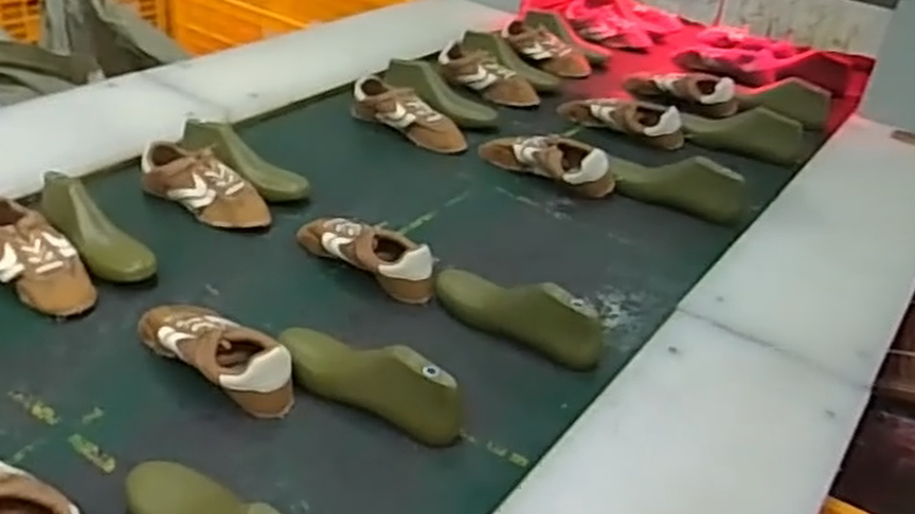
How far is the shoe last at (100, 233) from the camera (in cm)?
111.8
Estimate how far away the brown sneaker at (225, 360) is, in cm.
95.4
